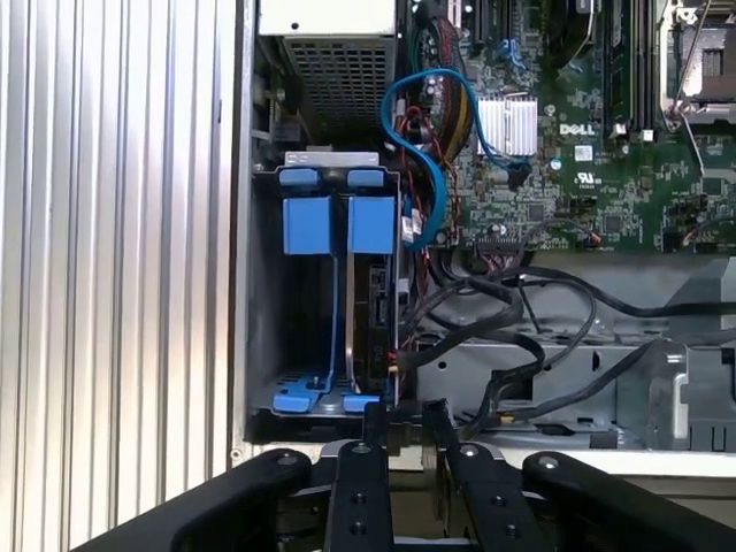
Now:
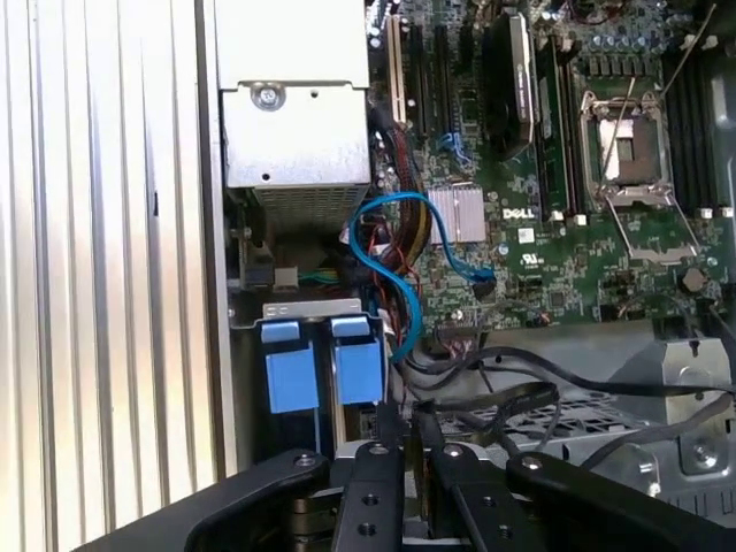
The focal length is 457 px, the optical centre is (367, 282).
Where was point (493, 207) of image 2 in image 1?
[550, 122]
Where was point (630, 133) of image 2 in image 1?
[721, 45]
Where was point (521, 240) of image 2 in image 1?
[577, 158]
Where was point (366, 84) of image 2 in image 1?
out of view
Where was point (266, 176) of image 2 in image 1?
[295, 25]
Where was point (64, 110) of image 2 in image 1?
[147, 22]
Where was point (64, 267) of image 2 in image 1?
[138, 162]
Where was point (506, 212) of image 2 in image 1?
[563, 127]
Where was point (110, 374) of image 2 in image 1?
[169, 262]
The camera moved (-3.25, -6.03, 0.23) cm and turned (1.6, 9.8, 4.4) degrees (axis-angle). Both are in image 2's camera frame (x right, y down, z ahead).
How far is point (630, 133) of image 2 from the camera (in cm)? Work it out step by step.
In image 1: (721, 45)
Lens distortion: small
Corrected for the turn = (721, 45) rotated by (-1.6, -9.8, -4.4) degrees = (590, 63)
Parallax in y = 63 - 133 = -70 px
Pixels from centre = 63 - 282 = -219 px
Depth = (focal length * move down - pixels from centre * move ahead) / parallax = (457 * (-6.03) - (-219) * 0.23) / (-70) = (-2755.71 - (-50.37)) / (-70) = -2705.34 / (-70) = 38.6 cm
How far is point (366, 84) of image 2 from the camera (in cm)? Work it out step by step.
In image 1: out of view, so can't triangulate
Depth by eye ~ 20.3 cm
